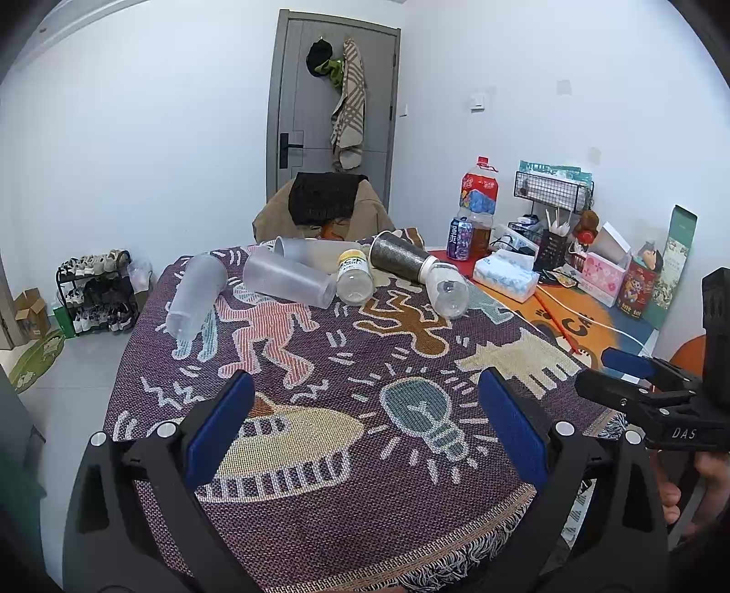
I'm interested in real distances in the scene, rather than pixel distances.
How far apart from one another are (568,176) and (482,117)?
2.003 ft

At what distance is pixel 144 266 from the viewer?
4.825ft

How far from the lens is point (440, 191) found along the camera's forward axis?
1.51 meters

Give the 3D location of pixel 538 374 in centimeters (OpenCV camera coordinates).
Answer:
(25.4, 12.0, 34.2)

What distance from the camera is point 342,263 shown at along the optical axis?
1.721 feet

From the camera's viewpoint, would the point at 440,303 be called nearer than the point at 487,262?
Yes

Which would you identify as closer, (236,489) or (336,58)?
(236,489)

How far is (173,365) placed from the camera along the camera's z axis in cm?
30.6

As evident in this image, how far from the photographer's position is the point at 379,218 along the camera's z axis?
41.98 inches

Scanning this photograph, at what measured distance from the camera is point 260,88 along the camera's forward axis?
1333 mm

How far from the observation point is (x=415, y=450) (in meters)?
0.25

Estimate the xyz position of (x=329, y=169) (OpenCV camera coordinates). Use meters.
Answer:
(-0.245, -0.837, 1.781)

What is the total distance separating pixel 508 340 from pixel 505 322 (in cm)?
4.9

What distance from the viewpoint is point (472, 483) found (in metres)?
0.21

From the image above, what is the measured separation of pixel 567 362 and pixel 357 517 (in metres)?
0.38

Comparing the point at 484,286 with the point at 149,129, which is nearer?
the point at 484,286

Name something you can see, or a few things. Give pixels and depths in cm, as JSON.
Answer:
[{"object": "dark glittery cup", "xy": [399, 258], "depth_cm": 58.0}, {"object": "chair", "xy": [275, 216], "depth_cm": 113.3}]

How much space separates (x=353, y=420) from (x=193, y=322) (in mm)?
280
